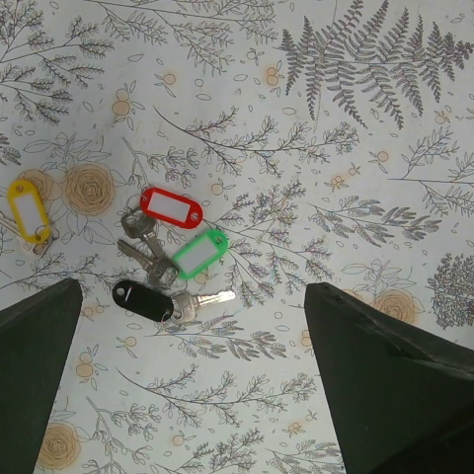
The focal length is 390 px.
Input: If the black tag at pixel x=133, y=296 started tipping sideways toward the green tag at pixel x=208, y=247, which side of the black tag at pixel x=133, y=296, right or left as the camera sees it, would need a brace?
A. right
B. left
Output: A
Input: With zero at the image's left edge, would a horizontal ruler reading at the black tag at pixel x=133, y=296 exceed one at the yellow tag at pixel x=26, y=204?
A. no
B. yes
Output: B
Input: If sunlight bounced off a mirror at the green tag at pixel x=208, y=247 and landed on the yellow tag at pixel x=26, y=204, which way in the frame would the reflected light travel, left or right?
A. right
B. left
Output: B
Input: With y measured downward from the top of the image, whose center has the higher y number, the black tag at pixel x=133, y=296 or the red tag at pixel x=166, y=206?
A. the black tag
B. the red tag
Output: A
